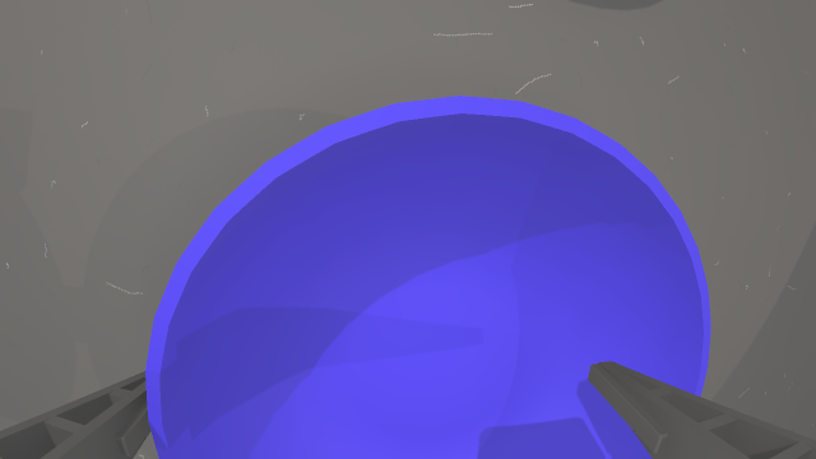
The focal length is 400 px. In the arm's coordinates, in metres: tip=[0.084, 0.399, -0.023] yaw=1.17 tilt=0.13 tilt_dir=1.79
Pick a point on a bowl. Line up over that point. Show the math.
Bowl: at (427, 295)
Going straight down, the gripper lands at: (382, 350)
Offset right in the image ≈ 0.011 m
Offset up in the image ≈ 0.015 m
Image right, in the arm's axes = (cos(yaw), sin(yaw)) = (cos(1.17), sin(1.17)) = (0.390, 0.921)
Image up, in the arm's axes = (-sin(yaw), cos(yaw)) = (-0.921, 0.390)
Move = offset right × image right + offset up × image up = 0.011 × (0.390, 0.921) + 0.015 × (-0.921, 0.390) = (-0.010, 0.016) m
Goal = tip + move = (0.084, 0.399) + (-0.010, 0.016) = (0.074, 0.415) m
Length of the move = √((-0.010)² + 0.016²) = 0.019 m
Lined up before moving (within 0.02 m)? 0.019 < 0.02, so yes
